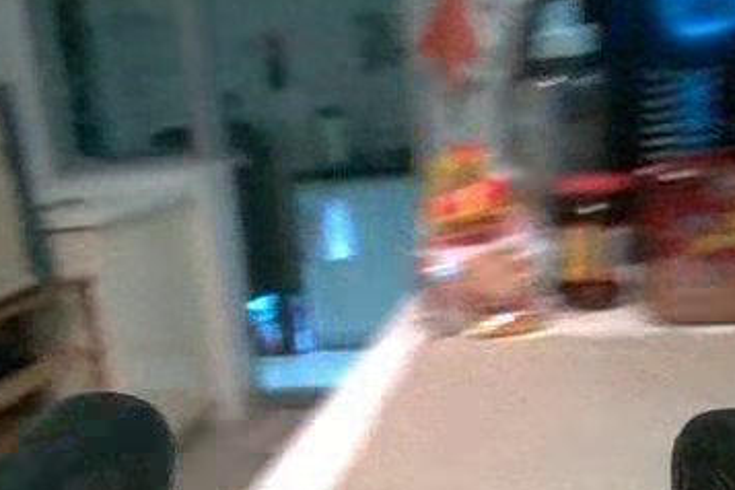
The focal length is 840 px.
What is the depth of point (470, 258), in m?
0.656
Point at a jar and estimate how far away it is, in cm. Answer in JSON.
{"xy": [591, 200], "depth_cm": 69.9}
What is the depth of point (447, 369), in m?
0.612
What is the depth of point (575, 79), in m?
0.755
